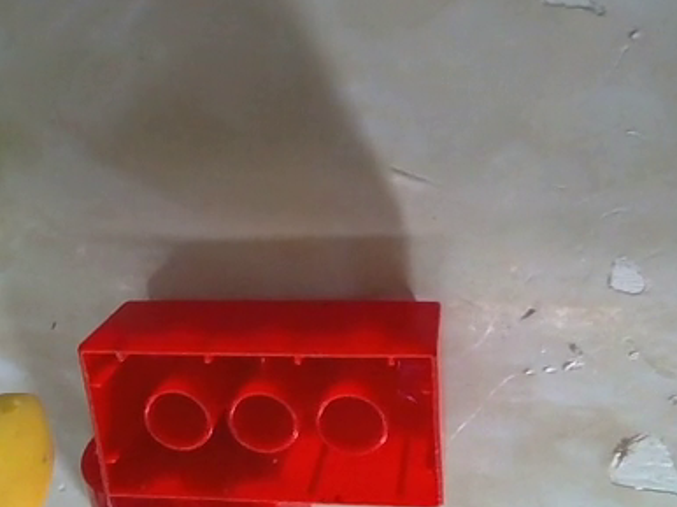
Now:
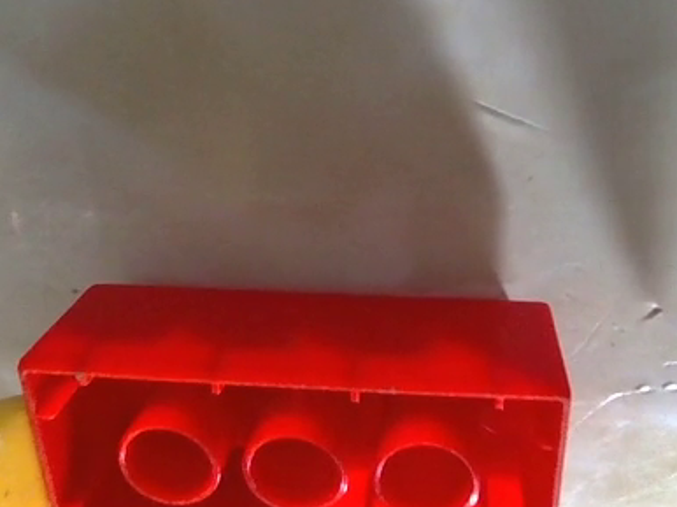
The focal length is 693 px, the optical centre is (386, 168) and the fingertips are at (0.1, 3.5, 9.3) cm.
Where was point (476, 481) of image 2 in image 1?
[385, 422]
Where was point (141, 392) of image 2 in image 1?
[160, 366]
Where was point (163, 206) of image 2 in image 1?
[181, 245]
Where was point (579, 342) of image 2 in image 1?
[480, 338]
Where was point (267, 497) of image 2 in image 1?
[244, 441]
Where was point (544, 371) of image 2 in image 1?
[422, 339]
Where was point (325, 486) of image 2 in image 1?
[285, 433]
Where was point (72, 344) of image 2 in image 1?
[115, 332]
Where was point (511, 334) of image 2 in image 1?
[406, 318]
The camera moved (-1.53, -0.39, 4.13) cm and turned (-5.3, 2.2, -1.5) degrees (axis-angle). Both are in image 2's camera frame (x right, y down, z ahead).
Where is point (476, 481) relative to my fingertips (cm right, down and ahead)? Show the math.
Match in image 1: (385, 422)
Lens distortion: small
Without the rotation = (385, 422) rotated by (5.3, -2.2, 1.5) degrees = (353, 351)
Shift in y = 351 − 481 = -130 px
Pixels from centre = 351 − 168 = 183 px
Depth = (focal length × move down − pixels from centre × move ahead) / shift = (693 × (-0.39) − 183 × 4.13) / (-130) = (-270.27 − 755.79) / (-130) = -1026.06 / (-130) = 7.9 cm
Right of the camera = (x − centre x) × depth / focal length = (476 − 386) × 7.9 / 693 = 1.0 cm
Down from the camera = (y − centre y) × depth / focal length = (481 − 168) × 7.9 / 693 = 3.6 cm
Offset = (right, down, depth) − fingertips = (1.0, 3.6, 7.9) − (0.1, 3.5, 9.3) = (0.9, 0.1, -1.4) cm
Would closing now pinch that exact spot? yes
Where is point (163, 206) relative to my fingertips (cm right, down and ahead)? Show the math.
Match in image 1: (181, 245)
Lens distortion: small
Without the rotation = (181, 245) rotated by (5.3, -2.2, 1.5) degrees = (152, 175)
Shift in y = 175 − 206 = -31 px
Pixels from centre = 175 − 168 = 7 px
Depth = (focal length × move down − pixels from centre × move ahead) / shift = (693 × (-0.39) − 7 × 4.13) / (-31) = (-270.27 − 28.91) / (-31) = -299.18 / (-31) = 9.7 cm
Right of the camera = (x − centre x) × depth / focal length = (163 − 386) × 9.7 / 693 = -3.1 cm
Down from the camera = (y − centre y) × depth / focal length = (206 − 168) × 9.7 / 693 = 0.5 cm
Offset = (right, down, depth) − fingertips = (-3.1, 0.5, 9.7) − (0.1, 3.5, 9.3) = (-3.2, -3.0, 0.4) cm
Would closing now pinch that exact spot? no
